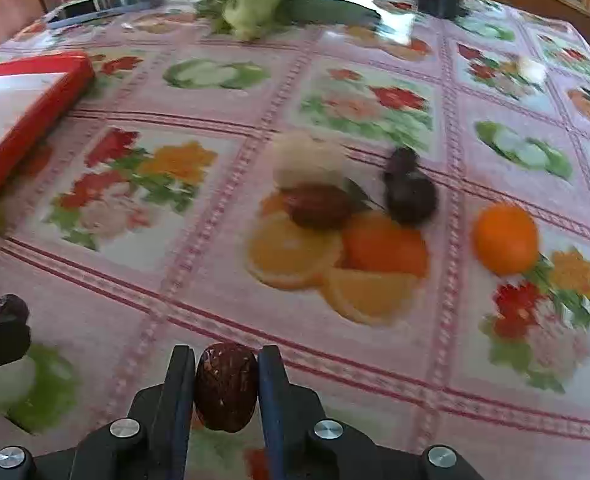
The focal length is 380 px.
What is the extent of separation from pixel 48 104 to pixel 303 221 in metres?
0.204

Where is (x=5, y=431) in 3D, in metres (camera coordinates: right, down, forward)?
(-0.122, 0.085, 0.112)

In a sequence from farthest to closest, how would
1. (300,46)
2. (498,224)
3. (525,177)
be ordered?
(300,46)
(525,177)
(498,224)

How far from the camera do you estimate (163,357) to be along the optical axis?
0.467 feet

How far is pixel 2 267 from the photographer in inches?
6.42

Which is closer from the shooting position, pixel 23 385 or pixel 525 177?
pixel 23 385

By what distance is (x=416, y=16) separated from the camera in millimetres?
372

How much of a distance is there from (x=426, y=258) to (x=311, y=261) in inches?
2.26

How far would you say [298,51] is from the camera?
29.2cm

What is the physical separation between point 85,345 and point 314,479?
0.402 feet

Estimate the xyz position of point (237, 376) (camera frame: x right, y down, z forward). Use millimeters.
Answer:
(-16, 41, 108)

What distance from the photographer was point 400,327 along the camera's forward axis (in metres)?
0.156

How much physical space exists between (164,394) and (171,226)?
0.365 ft

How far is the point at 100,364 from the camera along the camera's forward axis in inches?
5.42

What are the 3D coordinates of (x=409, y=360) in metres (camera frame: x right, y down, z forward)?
(0.050, 0.048, 0.147)

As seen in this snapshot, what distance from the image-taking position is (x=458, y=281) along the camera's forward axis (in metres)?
0.170

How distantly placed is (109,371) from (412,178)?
0.165 meters

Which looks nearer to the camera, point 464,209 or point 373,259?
point 373,259

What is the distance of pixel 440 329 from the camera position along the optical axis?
0.156 meters

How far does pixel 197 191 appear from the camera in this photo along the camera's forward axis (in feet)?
0.645

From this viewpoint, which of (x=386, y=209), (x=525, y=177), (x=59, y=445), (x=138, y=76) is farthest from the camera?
(x=138, y=76)

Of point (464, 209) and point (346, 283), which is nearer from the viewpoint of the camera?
point (346, 283)

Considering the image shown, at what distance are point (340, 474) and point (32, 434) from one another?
0.134 metres
